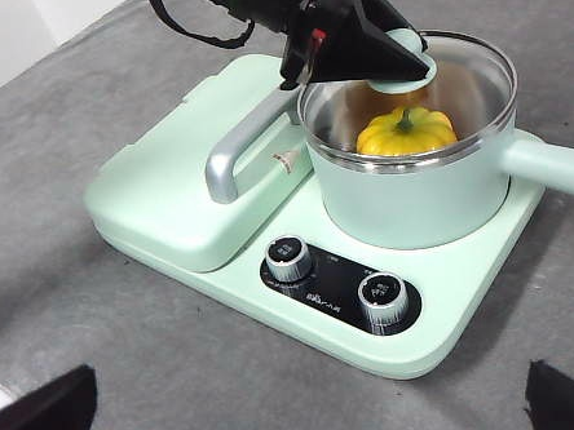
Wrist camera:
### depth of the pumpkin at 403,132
17.7 inches, roughly.

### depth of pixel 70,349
20.6 inches, roughly.

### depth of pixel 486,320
17.4 inches, roughly.

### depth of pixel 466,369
16.4 inches, roughly.

